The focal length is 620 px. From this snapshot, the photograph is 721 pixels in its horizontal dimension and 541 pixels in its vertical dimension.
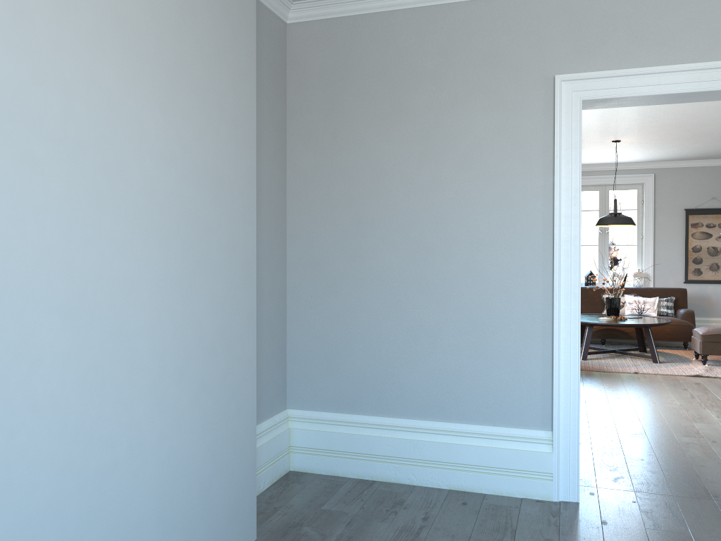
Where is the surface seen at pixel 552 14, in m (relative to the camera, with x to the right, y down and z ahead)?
(1.00, -1.31, 3.24)

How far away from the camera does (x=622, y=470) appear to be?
3.71 m

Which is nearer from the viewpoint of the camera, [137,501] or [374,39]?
[137,501]

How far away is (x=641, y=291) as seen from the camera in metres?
9.19

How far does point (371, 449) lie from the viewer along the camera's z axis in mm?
3539

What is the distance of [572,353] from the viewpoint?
322cm

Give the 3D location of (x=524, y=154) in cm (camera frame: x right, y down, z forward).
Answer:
(87, -59, 330)

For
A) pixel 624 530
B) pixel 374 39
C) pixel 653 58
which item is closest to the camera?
pixel 624 530

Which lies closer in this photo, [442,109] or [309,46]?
[442,109]

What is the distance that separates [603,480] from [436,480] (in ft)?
3.17

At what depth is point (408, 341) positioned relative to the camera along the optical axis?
11.5 ft

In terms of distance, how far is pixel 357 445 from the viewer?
3567mm

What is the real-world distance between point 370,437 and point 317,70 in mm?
2147

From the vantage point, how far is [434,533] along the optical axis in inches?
112

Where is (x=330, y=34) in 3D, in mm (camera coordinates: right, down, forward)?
(-174, -1350, 3630)

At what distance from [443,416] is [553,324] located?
2.60ft

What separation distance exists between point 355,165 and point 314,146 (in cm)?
29

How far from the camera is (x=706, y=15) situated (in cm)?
302

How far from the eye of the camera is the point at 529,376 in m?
3.30

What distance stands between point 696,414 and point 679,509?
220 cm

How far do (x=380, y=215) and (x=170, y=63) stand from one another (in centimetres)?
164

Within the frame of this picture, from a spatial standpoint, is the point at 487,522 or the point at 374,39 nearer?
the point at 487,522

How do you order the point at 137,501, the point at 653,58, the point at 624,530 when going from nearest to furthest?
the point at 137,501 < the point at 624,530 < the point at 653,58
